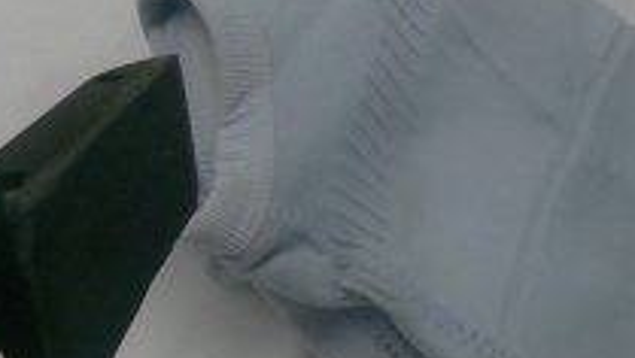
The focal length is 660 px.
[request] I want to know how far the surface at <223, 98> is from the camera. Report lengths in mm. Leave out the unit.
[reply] 163
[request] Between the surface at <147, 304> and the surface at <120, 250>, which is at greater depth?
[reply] surface at <147, 304>
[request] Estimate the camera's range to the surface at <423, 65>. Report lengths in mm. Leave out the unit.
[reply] 187
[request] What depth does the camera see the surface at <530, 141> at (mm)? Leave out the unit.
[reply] 196
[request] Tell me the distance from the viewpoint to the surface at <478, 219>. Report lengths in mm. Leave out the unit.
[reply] 178
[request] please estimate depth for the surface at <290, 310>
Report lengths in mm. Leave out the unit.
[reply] 180
